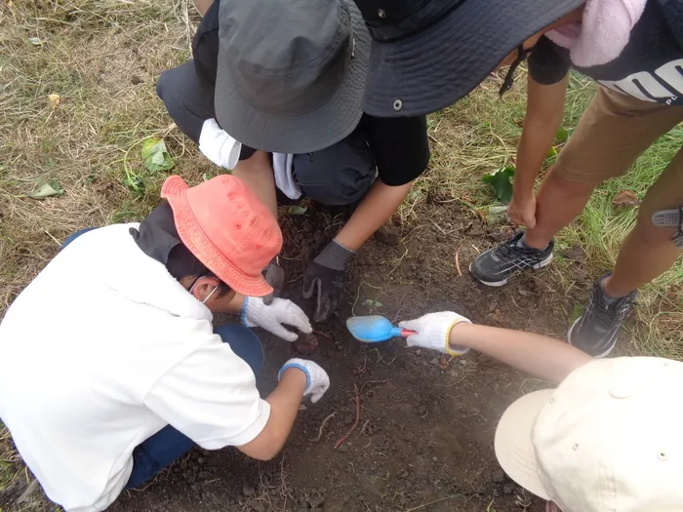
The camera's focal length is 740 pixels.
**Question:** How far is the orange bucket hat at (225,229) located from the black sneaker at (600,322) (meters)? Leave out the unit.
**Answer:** 0.94

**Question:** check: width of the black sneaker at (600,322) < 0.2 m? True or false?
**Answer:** True.

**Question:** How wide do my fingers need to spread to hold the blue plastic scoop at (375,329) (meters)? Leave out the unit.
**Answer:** 0.06

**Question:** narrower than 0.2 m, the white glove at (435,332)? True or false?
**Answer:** True.

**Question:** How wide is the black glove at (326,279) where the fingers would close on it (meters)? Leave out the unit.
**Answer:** 0.10

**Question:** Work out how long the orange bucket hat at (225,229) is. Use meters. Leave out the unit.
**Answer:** 0.28

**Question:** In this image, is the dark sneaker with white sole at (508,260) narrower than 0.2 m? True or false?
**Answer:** True.

